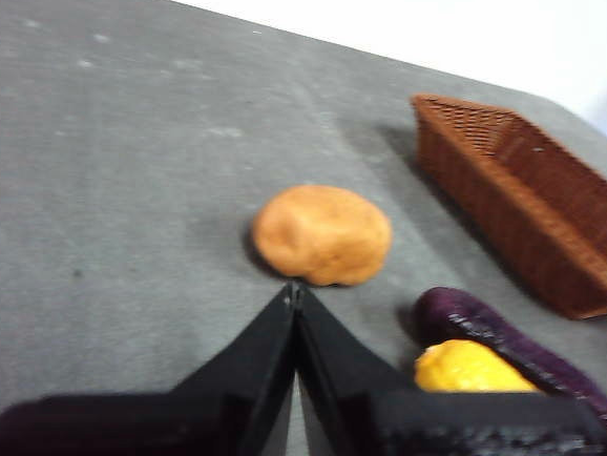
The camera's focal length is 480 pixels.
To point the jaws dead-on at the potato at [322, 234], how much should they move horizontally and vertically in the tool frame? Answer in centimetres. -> 1.6 right, 3.9 down
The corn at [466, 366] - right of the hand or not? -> Yep.
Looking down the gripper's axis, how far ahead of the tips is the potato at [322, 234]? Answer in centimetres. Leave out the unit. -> 13.3
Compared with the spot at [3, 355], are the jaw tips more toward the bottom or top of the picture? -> Top.
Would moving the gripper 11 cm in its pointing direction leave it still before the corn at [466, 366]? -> Nope.
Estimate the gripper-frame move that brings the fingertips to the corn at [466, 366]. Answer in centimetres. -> 8.9 right, 9.3 down, 8.7 forward
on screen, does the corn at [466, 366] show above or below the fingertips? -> Below.
